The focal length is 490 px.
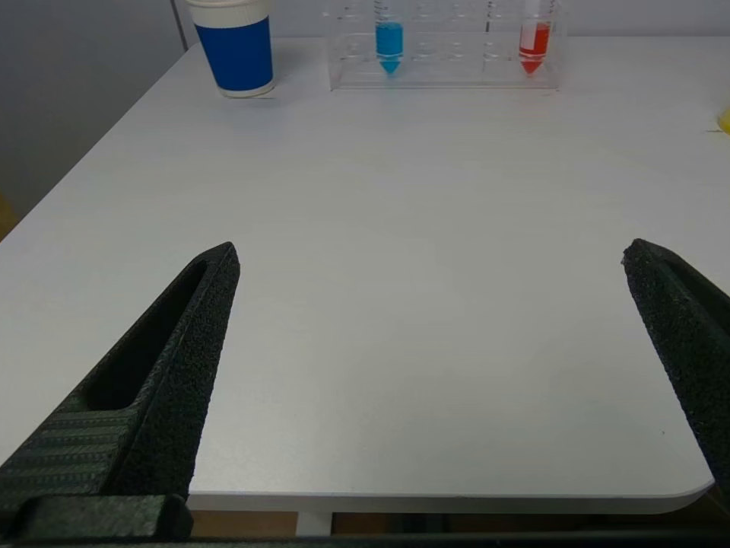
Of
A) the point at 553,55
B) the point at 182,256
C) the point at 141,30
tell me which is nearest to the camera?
the point at 182,256

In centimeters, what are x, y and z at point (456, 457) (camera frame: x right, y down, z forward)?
(4.2, 8.3, 21.9)

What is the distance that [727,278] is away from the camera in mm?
288

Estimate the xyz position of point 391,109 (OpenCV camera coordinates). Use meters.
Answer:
(0.028, -0.163, 0.485)

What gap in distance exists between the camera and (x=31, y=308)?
0.31 metres

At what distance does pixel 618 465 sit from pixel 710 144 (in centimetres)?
33.8

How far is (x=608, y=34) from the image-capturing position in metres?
0.63

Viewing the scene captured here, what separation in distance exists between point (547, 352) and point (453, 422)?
0.222 ft

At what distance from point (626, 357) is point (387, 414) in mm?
131

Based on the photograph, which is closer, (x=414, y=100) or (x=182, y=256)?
(x=182, y=256)

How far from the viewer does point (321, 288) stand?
304 mm

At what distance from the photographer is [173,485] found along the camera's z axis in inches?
3.32

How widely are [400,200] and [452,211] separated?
0.136 ft

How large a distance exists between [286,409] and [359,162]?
0.23 meters

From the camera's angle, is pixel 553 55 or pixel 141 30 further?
pixel 141 30

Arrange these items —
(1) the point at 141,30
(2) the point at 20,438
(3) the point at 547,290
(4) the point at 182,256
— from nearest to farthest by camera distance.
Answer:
(2) the point at 20,438, (3) the point at 547,290, (4) the point at 182,256, (1) the point at 141,30

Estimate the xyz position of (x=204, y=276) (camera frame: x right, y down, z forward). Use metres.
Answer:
(-0.033, 0.001, 0.105)

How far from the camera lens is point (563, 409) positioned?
0.23 metres

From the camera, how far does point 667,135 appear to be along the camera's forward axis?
421 mm

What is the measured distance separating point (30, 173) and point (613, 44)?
978 mm

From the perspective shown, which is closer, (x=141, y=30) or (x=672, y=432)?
(x=672, y=432)

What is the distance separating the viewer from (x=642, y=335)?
0.26 metres

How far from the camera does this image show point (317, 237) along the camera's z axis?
13.44 inches
